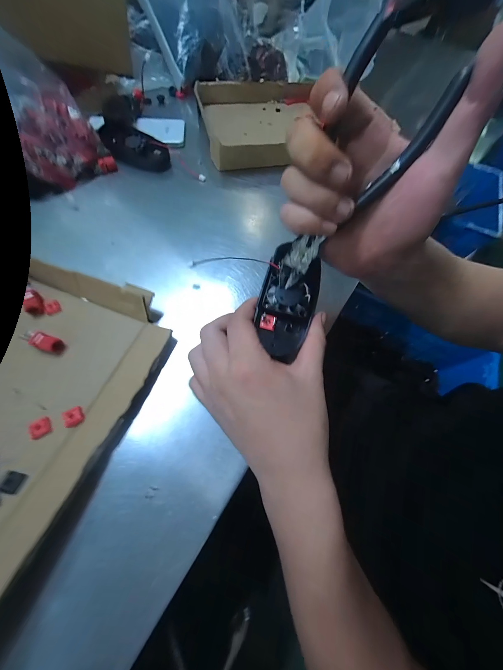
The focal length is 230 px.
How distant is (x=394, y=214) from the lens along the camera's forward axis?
0.160 m

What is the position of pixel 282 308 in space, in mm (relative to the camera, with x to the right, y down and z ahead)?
(27, -23, 203)

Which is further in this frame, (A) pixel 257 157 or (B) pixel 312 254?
(A) pixel 257 157

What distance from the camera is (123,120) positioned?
0.378 meters

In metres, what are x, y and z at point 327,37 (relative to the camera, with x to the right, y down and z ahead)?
(0.155, -0.610, 0.476)

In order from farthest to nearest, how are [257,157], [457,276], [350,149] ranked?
[257,157] > [457,276] > [350,149]

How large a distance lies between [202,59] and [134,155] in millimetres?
307

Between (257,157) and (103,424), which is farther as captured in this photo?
(257,157)

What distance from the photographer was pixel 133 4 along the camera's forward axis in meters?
0.529

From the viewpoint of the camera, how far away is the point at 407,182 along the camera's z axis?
5.82 inches

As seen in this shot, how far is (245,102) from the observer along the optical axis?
1.552 feet

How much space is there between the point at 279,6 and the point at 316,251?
41.69 inches

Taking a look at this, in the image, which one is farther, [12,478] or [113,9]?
[113,9]

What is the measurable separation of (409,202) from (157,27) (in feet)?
2.138

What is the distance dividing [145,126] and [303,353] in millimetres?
502

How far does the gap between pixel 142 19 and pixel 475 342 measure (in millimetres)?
896

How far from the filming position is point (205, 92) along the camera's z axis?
447mm

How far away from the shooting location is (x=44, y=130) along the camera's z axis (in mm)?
302

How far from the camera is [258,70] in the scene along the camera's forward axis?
19.10 inches

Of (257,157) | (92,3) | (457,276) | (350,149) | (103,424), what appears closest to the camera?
(350,149)

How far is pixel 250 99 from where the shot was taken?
1.551 feet

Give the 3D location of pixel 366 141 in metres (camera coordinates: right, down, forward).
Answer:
(0.076, -0.127, 0.153)

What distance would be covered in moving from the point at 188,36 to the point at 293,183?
57.2 centimetres
